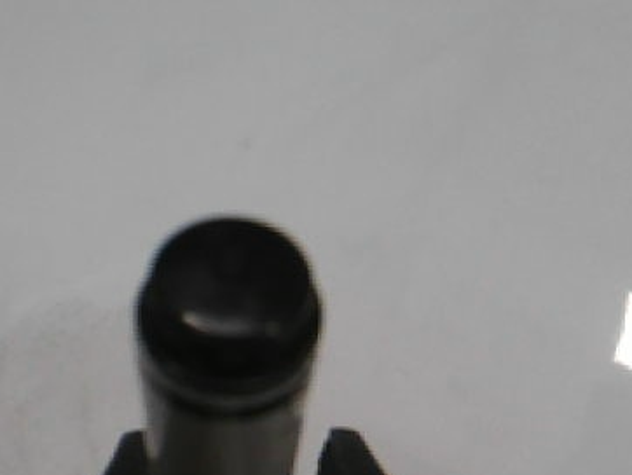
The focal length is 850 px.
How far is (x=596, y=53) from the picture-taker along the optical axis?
0.855 ft

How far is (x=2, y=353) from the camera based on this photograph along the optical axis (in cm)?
25.9

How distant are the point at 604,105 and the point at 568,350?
2.97 inches

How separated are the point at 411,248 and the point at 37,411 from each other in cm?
11.8

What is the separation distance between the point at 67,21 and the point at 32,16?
0.019 metres

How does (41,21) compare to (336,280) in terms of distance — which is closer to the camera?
(336,280)

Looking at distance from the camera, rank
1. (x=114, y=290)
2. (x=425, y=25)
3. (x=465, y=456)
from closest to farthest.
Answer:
1. (x=465, y=456)
2. (x=114, y=290)
3. (x=425, y=25)

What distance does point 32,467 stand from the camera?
23.4 centimetres

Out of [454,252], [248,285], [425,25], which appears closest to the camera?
[248,285]

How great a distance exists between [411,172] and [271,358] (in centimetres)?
19.1

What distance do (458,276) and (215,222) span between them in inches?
6.60

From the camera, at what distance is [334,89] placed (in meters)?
0.279

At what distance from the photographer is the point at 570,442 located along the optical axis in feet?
0.669

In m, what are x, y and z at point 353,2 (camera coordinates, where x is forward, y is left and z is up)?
(0.297, -0.012, 0.080)

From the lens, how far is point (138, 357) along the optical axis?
73mm

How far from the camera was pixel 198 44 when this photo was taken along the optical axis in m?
0.308

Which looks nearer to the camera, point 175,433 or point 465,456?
point 175,433

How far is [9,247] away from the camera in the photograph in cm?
28.1

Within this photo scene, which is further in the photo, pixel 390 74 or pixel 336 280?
pixel 390 74

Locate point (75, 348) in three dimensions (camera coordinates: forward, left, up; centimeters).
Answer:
(25.3, 7.3, -3.4)

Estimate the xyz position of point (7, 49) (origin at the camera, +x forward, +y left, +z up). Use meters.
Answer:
(0.337, 0.124, 0.076)

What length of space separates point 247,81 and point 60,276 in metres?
0.091

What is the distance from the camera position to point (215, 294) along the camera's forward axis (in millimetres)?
69
